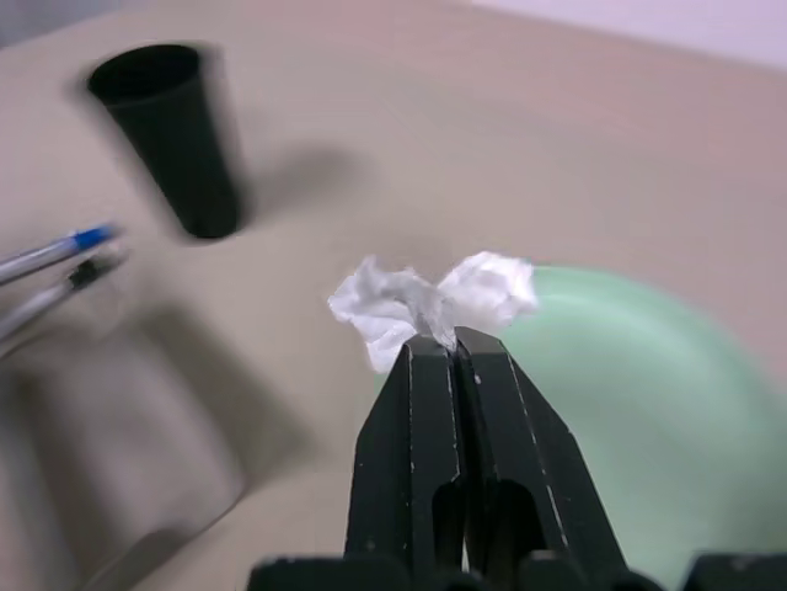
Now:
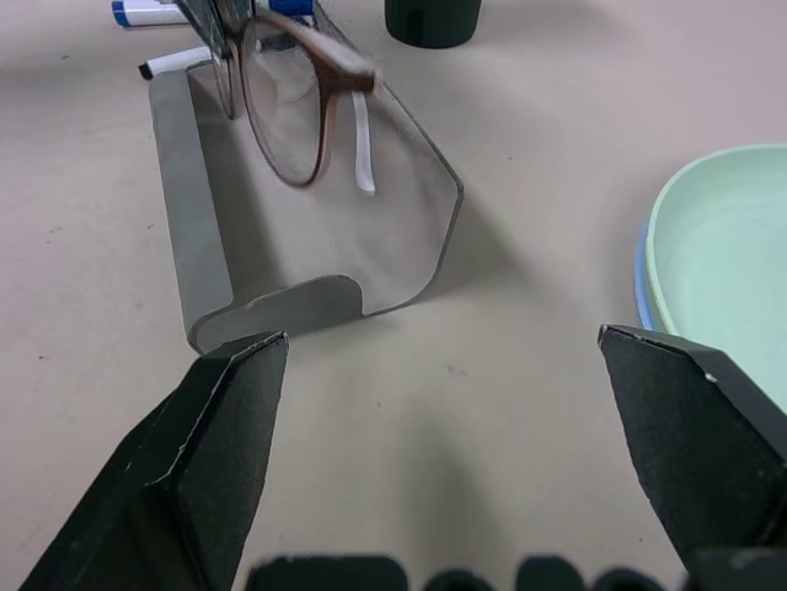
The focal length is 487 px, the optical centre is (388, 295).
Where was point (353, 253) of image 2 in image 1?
[174, 479]
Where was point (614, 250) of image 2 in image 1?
hidden
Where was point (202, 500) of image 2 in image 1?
on the gripper
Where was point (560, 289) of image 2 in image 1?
[341, 453]
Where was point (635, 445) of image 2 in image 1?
on the gripper
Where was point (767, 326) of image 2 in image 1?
hidden
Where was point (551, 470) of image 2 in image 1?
out of view
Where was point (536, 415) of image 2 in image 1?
hidden
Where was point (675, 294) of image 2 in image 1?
hidden
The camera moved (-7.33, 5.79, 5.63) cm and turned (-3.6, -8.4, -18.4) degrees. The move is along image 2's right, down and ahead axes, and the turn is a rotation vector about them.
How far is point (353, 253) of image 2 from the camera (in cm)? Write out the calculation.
Same point in image 1: (174, 479)
Lens distortion: small
Corrected for the turn = (174, 479) rotated by (3.6, 8.4, 18.4) degrees = (218, 376)
Shift in x = 218 - 353 = -135 px
Pixels from centre = 218 - 388 = -170 px
Depth = (focal length · move right - pixels from centre · move ahead) / shift = (487 · (-7.33) - (-170) · 5.63) / (-135) = (-3569.71 - (-957.1)) / (-135) = -2612.61 / (-135) = 19.4 cm
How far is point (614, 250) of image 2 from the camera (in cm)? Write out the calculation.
Same point in image 1: hidden, so can't triangulate
Estimated depth ≈ 19.6 cm
